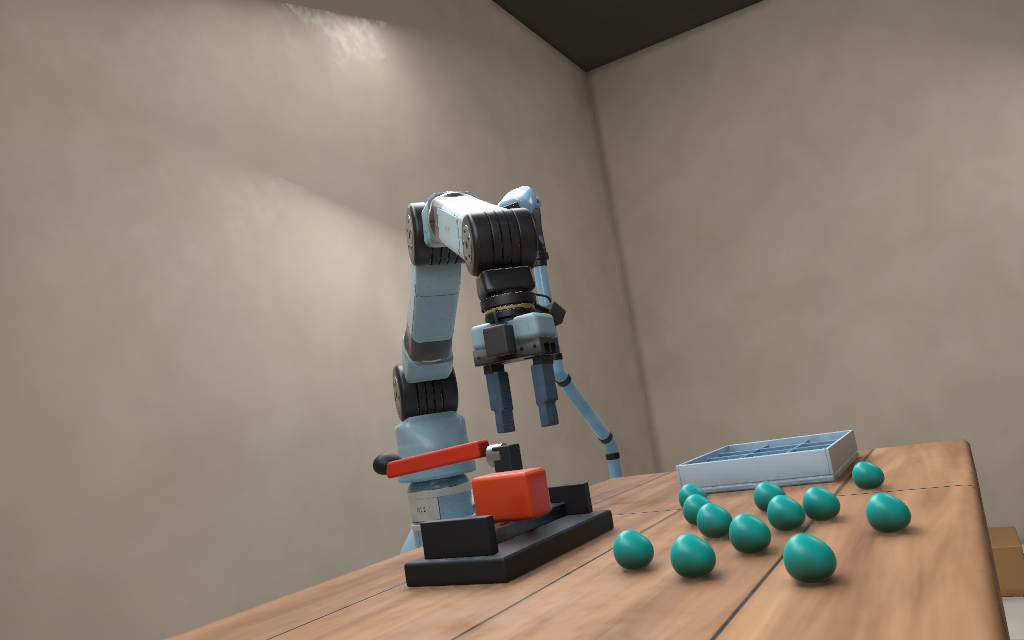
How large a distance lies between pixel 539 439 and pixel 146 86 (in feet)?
6.526

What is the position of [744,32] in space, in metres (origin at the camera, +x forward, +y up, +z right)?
(4.146, 1.577, 1.275)

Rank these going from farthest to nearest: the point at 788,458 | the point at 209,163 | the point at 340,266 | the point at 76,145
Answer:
the point at 340,266 > the point at 209,163 > the point at 76,145 > the point at 788,458

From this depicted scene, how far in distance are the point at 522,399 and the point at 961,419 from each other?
2.120 meters

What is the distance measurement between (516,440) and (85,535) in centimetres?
174.4

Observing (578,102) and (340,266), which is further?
(578,102)

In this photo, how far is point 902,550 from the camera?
43.5 cm

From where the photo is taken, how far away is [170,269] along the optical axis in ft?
5.957

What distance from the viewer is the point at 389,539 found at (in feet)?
7.467

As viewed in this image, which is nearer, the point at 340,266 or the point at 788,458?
the point at 788,458

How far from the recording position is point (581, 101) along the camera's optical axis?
4455 mm

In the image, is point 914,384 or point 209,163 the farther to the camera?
point 914,384

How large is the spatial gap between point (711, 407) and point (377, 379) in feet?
7.724

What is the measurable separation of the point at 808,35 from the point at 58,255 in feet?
12.216

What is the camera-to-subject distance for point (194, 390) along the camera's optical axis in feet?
5.917

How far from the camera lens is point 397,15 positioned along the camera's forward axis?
292.0 cm

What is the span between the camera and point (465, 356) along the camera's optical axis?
2836mm

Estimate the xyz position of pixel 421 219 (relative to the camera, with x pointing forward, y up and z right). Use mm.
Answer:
(1310, 174, -157)

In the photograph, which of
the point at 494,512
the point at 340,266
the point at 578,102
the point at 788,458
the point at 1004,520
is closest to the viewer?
the point at 494,512

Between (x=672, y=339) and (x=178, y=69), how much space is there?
3018 millimetres

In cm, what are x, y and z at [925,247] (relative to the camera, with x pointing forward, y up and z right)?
(366.3, 35.1, 200.4)

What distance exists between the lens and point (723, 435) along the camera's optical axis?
4115 mm

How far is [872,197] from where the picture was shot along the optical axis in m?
3.790
